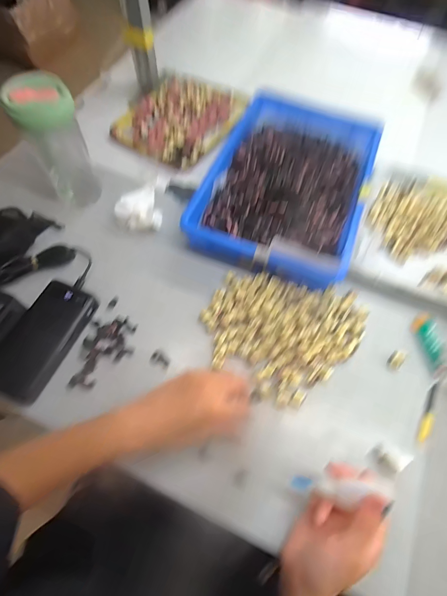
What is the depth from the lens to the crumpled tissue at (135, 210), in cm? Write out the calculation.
Opposite edges: (114, 213), (162, 213)
Actual size parallel to the image plane ≈ 7.9 cm
Size in the image = 162 - 114 = 48 px
Focal length ≈ 310 px
Depth = focal length × actual size / size in the image = 310 × 7.9 / 48 = 51.0 cm
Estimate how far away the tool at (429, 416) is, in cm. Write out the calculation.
Opposite edges: (438, 382), (420, 444)
Actual size parallel to the image plane ≈ 8.3 cm
Size in the image = √((438 - 420)² + (444 - 382)²) = 65 px
Depth = focal length × actual size / size in the image = 310 × 8.3 / 65 = 39.6 cm
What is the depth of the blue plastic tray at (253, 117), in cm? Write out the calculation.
Opposite edges: (318, 107), (271, 272)
Actual size parallel to the image plane ≈ 29.4 cm
Size in the image = √((318 - 271)² + (272 - 107)²) = 172 px
Depth = focal length × actual size / size in the image = 310 × 29.4 / 172 = 53.0 cm
